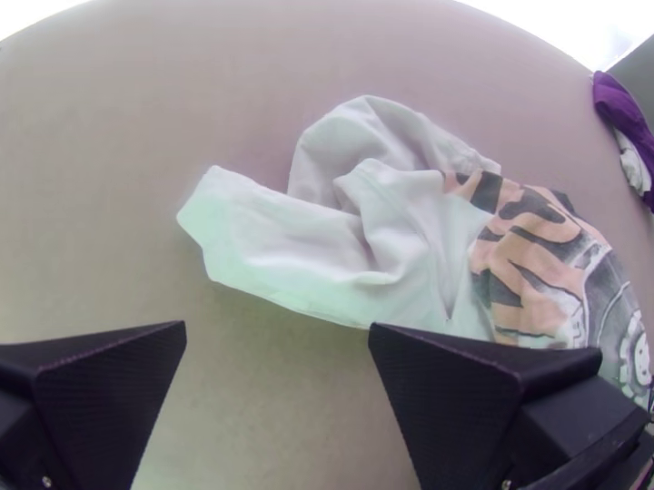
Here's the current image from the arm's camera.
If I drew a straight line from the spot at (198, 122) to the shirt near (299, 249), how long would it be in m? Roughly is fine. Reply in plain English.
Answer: Straight line: 0.13 meters.
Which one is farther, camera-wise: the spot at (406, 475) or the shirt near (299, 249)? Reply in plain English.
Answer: The spot at (406, 475).
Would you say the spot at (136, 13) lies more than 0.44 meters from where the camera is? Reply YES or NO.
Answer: NO
